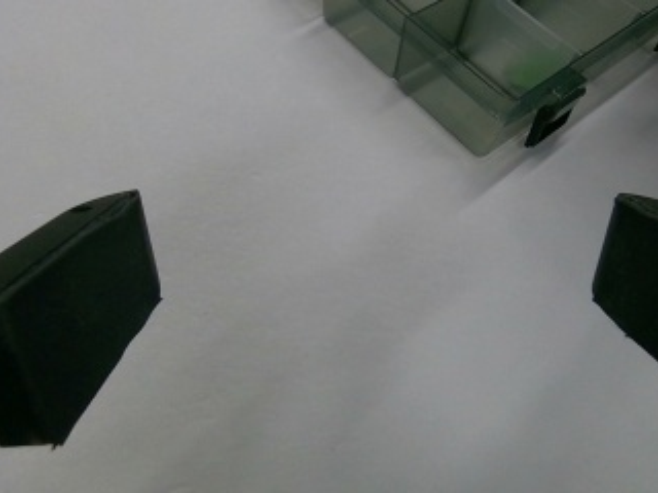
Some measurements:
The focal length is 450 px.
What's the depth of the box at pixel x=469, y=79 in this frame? Around 18.5 centimetres
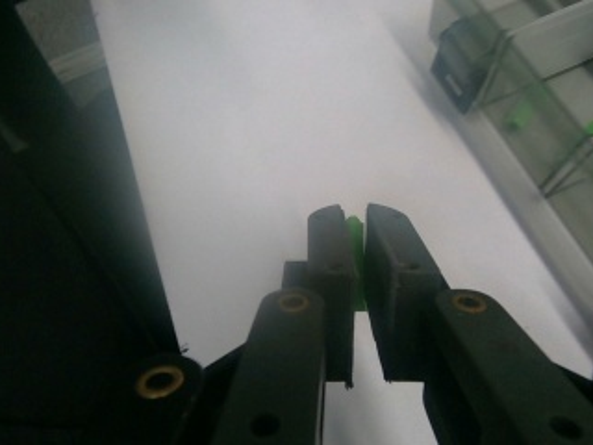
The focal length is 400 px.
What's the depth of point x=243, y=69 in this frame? Around 20.5 centimetres
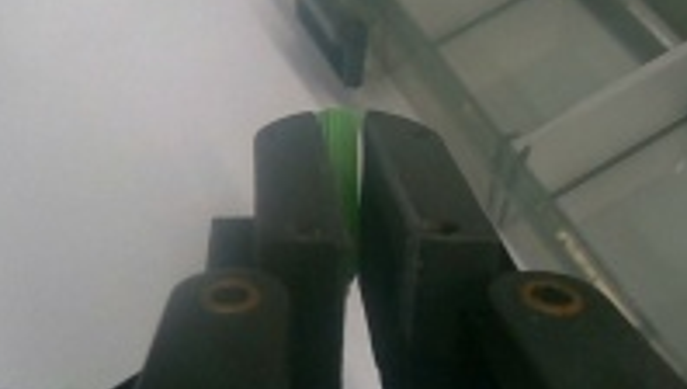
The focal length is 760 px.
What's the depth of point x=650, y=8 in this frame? Around 18.9 centimetres
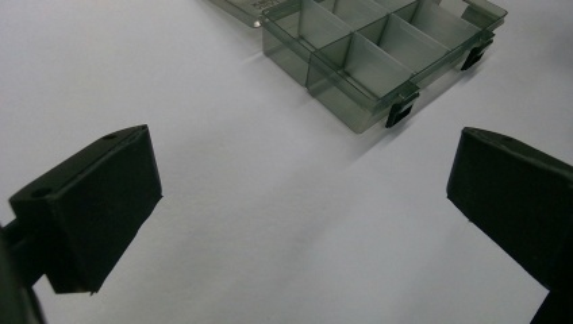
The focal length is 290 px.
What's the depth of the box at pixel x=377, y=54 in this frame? Around 23.4 centimetres
